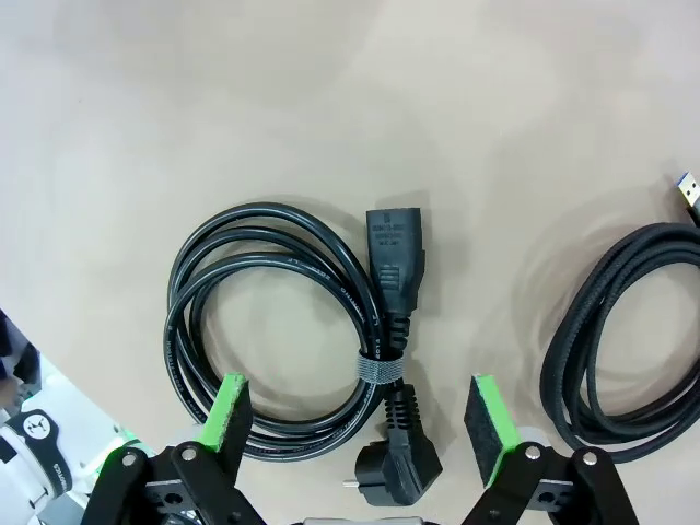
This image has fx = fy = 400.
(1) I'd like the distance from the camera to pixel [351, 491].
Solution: 0.225 m.
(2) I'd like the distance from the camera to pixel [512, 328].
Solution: 0.174 m.
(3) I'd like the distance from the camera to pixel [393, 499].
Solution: 0.175 m.
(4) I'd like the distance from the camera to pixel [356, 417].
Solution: 0.180 m.
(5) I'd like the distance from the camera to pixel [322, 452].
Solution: 0.187 m.
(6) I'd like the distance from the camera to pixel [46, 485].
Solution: 0.332 m.
